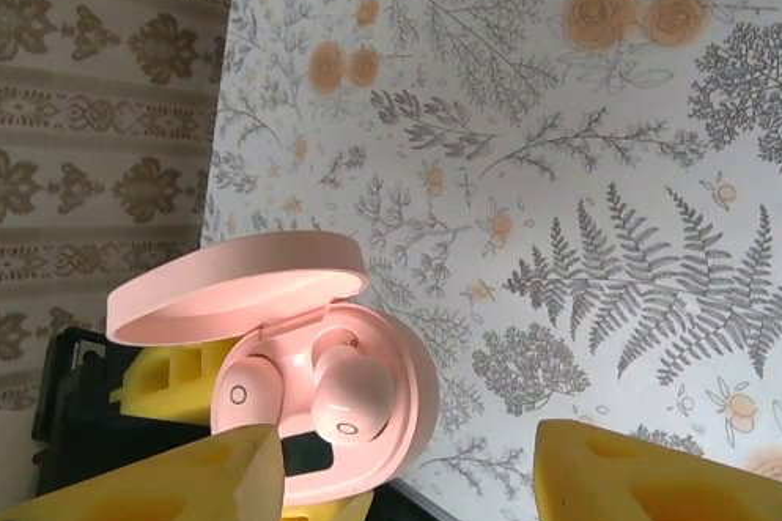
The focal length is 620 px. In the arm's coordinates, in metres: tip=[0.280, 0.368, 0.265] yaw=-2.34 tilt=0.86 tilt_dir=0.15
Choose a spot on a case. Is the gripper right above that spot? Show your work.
Case: at (405, 395)
Spot straight below the gripper: (775, 303)
Gap right in the image ~ -0.020 m
Gap up in the image ~ 0.001 m
Image right, in the arm's axes = (cos(yaw), sin(yaw)) = (cos(-2.34), sin(-2.34)) = (-0.696, -0.718)
Image up, in the arm's axes = (-sin(yaw), cos(yaw)) = (0.718, -0.696)
Move = gap right * image right + gap up * image up = -0.020 * (-0.696, -0.718) + 0.001 * (0.718, -0.696) = (0.015, 0.014) m
Target = tip + move = (0.280, 0.368) + (0.015, 0.014) = (0.295, 0.382) m
Distance to move = sqrt(0.015**2 + 0.014**2) = 0.021 m
Lined up (within 0.02 m)? 0.021 >= 0.02, so no
